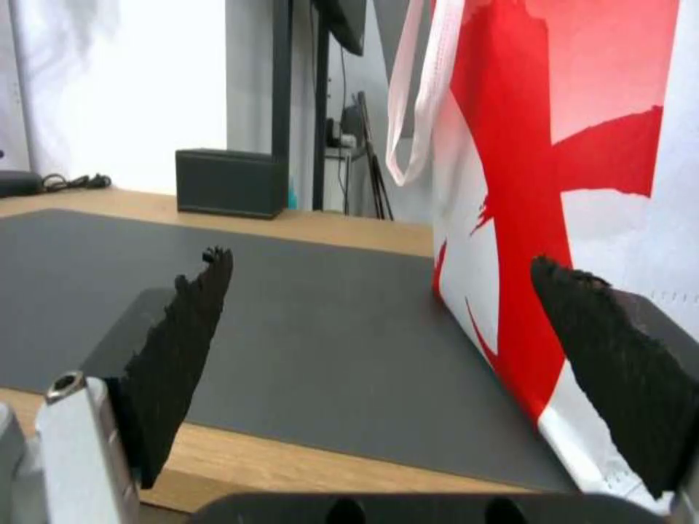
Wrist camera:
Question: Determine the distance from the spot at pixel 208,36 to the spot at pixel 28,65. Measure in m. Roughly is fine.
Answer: around 0.48 metres

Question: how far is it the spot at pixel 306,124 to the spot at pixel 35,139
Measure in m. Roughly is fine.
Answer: around 0.93 metres

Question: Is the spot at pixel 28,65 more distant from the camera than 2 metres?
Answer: no

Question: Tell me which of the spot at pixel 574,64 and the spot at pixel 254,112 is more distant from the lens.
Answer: the spot at pixel 254,112

